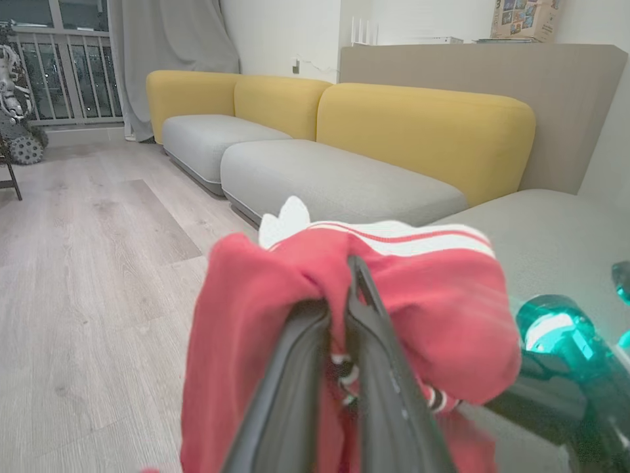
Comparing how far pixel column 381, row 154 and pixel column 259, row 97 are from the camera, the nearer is pixel column 381, row 154.
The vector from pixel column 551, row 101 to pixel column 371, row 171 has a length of 77 cm.
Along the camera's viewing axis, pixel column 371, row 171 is 127 cm out.
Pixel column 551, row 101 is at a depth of 116 cm.
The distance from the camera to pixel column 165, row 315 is 105 cm.
